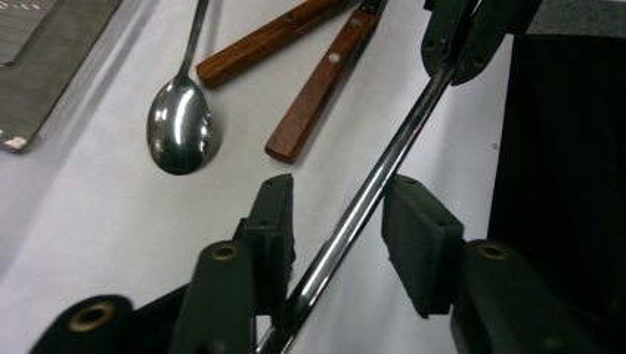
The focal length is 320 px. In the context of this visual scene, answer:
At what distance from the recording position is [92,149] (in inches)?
7.00

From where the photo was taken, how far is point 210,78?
0.173 metres

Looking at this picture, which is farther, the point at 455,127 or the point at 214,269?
the point at 455,127

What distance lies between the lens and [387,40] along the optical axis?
18.0 centimetres

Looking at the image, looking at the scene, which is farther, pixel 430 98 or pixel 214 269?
pixel 430 98

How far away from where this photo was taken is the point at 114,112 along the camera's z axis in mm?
185

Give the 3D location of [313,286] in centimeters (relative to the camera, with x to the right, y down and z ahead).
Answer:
(0.0, 2.7, 8.0)

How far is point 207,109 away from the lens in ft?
0.555

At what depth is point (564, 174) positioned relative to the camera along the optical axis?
0.579 feet

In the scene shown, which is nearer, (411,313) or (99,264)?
(411,313)

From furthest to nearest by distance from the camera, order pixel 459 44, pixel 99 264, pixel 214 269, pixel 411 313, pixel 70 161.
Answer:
1. pixel 70 161
2. pixel 99 264
3. pixel 411 313
4. pixel 459 44
5. pixel 214 269

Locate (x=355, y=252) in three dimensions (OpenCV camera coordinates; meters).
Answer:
(0.019, 0.033, 0.142)

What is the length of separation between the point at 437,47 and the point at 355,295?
0.101 meters

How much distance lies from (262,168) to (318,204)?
34 millimetres

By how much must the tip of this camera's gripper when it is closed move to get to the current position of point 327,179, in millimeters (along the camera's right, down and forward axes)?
(-3, -7, 42)

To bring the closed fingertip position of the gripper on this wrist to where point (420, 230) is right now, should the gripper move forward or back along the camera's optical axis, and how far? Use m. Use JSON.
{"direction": "back", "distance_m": 0.038}

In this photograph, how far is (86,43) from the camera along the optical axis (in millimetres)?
197

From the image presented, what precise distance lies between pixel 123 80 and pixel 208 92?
58 mm

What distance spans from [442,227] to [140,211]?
14.7cm

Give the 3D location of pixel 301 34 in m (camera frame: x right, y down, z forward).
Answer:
(-0.007, -0.084, 0.188)

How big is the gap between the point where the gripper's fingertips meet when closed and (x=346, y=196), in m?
0.038

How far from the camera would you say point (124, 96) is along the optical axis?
0.617ft

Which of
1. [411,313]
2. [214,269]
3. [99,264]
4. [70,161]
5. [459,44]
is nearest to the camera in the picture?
[214,269]

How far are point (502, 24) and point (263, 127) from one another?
11.4 cm

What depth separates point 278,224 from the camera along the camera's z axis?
7.3cm

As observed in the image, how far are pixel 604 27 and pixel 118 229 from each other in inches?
49.50

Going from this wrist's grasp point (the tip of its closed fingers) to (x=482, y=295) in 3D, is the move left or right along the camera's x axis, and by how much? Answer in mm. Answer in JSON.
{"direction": "right", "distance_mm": 21}
